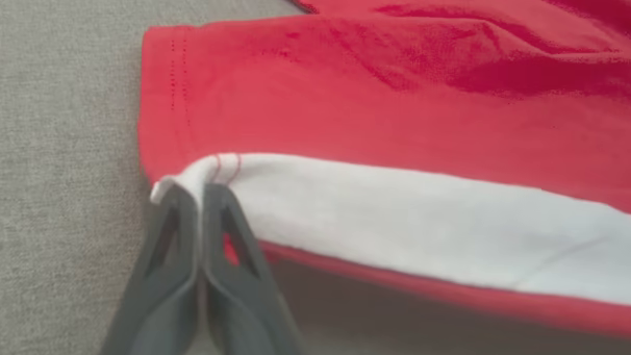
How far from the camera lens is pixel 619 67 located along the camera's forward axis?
0.839 ft

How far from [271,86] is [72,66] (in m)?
0.08

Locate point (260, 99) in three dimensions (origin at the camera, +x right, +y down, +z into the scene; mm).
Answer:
(-21, -30, 196)

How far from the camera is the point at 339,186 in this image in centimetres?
13.5

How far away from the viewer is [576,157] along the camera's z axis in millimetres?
225

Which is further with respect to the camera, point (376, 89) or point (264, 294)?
point (376, 89)

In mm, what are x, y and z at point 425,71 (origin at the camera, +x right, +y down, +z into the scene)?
(47, -47, 236)

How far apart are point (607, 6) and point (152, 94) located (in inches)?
10.78

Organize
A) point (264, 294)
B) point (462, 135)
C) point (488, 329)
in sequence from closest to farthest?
point (264, 294)
point (488, 329)
point (462, 135)

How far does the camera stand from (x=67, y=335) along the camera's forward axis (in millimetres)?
135

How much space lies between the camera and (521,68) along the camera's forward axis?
246mm

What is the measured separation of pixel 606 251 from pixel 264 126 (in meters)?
0.11

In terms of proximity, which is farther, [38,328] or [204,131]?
[204,131]

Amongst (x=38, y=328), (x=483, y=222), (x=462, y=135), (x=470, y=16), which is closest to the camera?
(x=38, y=328)

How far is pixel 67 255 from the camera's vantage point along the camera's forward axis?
0.15m

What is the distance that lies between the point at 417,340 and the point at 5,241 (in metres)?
0.13

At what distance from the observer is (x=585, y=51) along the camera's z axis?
0.904ft

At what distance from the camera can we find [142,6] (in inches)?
9.20

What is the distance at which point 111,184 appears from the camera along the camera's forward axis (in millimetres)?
165

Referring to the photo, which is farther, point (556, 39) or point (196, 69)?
point (556, 39)

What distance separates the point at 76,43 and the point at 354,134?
12.3 centimetres

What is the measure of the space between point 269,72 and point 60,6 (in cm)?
10.5

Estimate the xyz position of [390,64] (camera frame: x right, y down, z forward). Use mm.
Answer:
(32, -50, 232)
